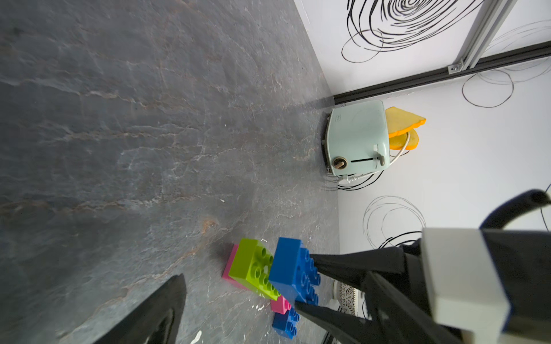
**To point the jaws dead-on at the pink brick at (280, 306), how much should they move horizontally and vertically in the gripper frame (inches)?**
Move 0.3 in right and 6.5 in down.

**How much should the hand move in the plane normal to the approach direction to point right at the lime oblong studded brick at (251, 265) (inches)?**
Shift 0.7 in left and 1.9 in down.

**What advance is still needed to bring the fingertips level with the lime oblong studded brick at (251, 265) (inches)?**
That'd be 1.9 in.

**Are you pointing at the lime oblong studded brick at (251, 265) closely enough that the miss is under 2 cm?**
no

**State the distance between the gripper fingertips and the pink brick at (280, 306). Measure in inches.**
7.3 in in a straight line.

